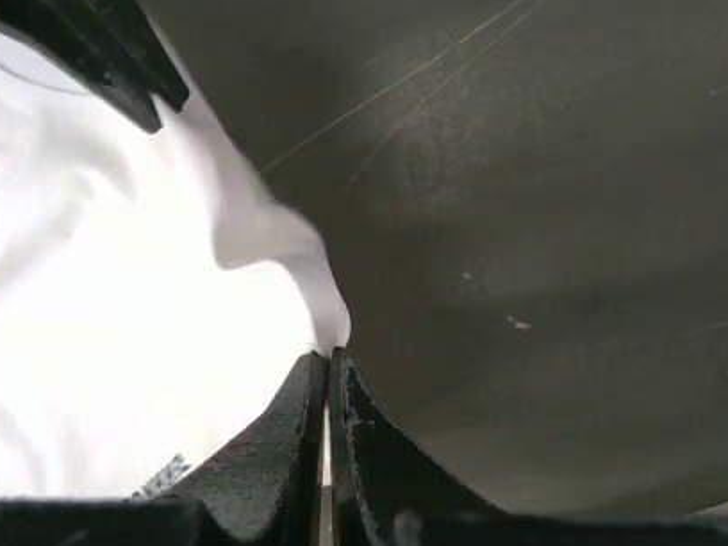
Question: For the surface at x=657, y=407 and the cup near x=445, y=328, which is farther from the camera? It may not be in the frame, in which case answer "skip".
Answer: skip

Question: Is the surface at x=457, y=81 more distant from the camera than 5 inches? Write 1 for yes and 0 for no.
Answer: 1

